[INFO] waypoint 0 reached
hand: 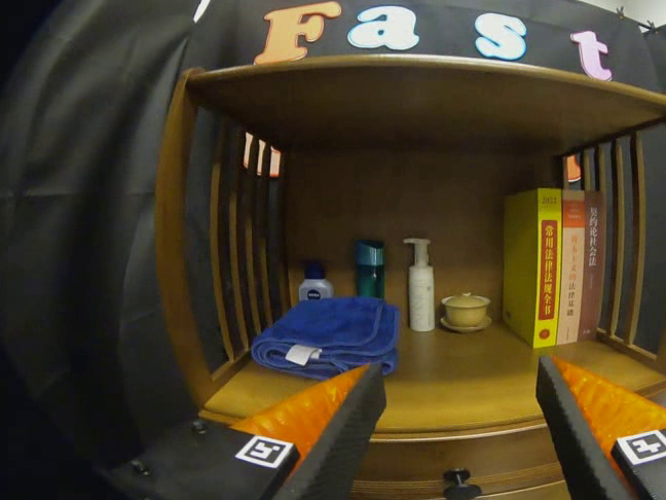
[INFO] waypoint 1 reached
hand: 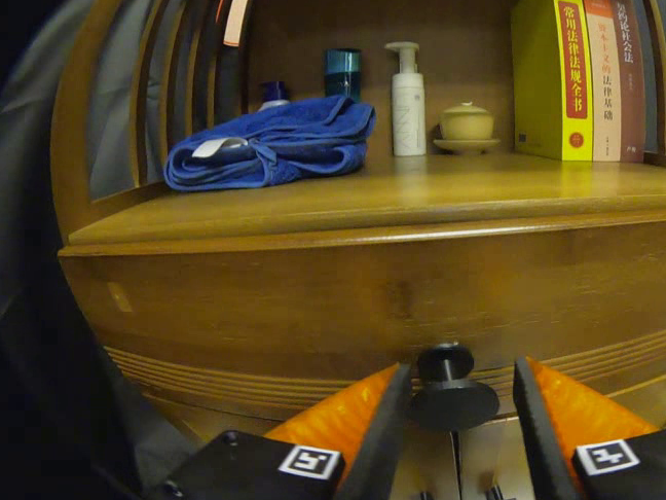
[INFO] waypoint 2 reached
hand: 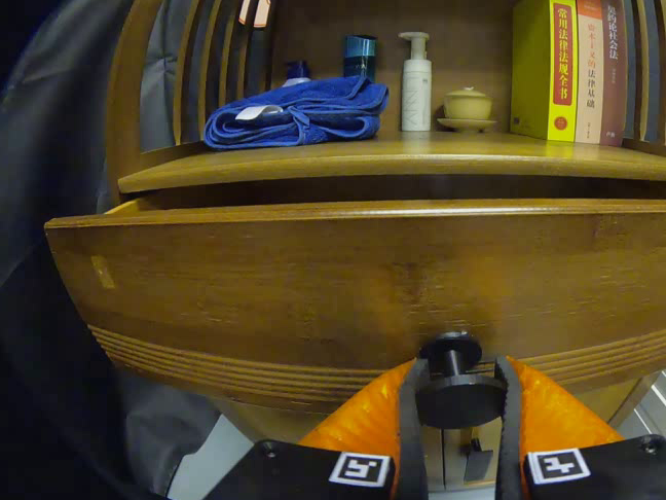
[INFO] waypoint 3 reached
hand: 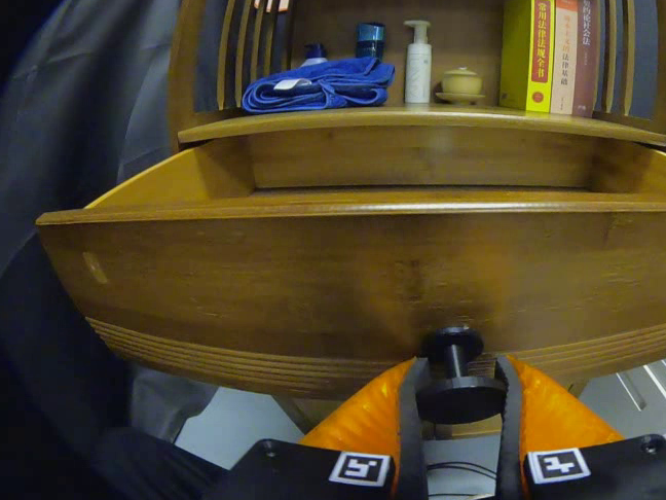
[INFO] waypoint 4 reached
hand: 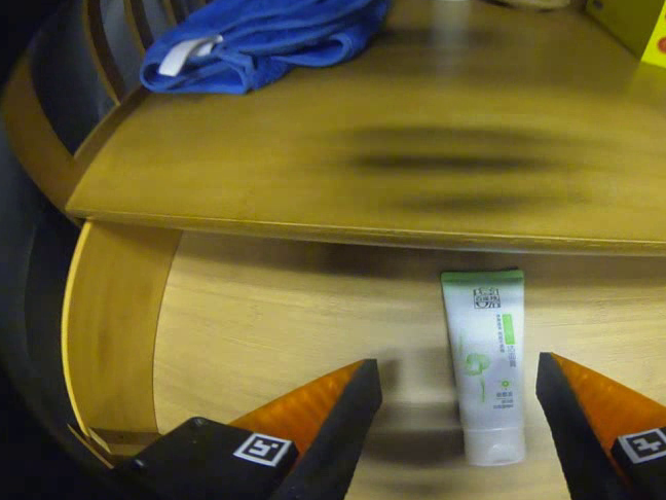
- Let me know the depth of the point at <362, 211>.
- 11.9 centimetres
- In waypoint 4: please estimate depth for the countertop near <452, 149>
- 12.3 centimetres
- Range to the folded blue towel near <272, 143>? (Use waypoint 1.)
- 24.3 centimetres
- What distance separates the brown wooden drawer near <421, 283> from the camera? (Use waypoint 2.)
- 12.8 centimetres
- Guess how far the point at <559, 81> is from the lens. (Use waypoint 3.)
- 35.2 centimetres
